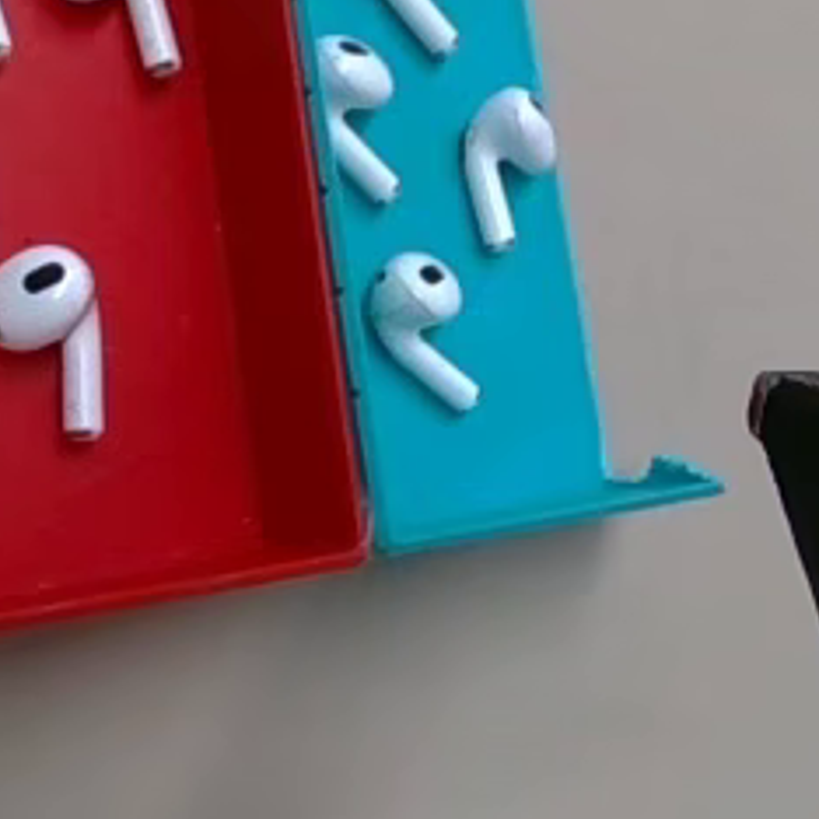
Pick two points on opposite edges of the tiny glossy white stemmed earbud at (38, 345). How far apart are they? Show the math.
Real size ≈ 1.5 cm
Opposite edges: (5, 349), (99, 339)
Apparent size = sqrt((99 - 5)^2 + (349 - 339)^2) = 95 px
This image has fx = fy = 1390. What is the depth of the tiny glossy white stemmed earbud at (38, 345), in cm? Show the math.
Depth = focal length * real size / apparent size = 1390 * 1.5 / 95 = 21.9 cm
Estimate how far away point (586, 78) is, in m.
0.281
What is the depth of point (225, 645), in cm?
22.3
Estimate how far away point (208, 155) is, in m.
0.237
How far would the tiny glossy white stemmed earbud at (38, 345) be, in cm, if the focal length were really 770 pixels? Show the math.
Depth = focal length * real size / apparent size = 770 * 1.5 / 95 = 12.2 cm
